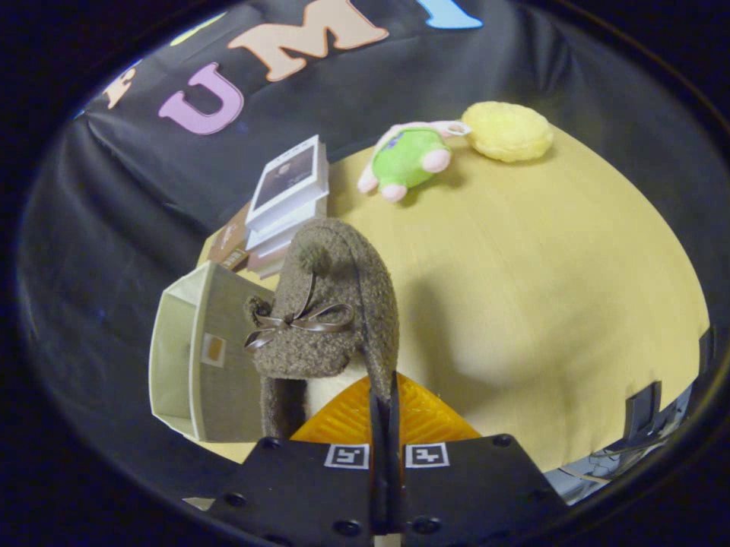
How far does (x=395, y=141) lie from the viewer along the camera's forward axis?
35.4 centimetres

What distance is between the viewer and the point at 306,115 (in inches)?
24.28

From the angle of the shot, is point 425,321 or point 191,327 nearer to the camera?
point 425,321

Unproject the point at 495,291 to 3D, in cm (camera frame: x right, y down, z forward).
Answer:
(16.4, 2.5, 28.4)

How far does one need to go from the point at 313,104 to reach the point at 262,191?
40.9 centimetres

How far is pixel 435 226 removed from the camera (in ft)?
1.220

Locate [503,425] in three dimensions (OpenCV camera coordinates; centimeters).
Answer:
(15.4, 19.9, 20.0)

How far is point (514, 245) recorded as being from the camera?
0.296 meters

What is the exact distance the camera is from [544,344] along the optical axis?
22.2 cm

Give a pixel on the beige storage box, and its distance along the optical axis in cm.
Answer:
(199,357), 22.4 cm

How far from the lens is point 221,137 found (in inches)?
25.20

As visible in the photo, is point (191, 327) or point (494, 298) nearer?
point (494, 298)

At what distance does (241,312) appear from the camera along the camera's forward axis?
315 mm

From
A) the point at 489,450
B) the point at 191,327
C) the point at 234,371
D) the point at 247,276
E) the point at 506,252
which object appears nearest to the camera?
the point at 489,450

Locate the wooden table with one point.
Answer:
[549,289]

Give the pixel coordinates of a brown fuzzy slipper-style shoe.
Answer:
[332,304]

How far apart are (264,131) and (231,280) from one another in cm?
66.5

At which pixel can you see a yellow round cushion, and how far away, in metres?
(507, 131), 0.291 metres

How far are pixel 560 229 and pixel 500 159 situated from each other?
18.1 centimetres

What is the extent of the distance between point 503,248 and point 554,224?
9.5cm

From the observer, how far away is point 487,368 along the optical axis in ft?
0.798
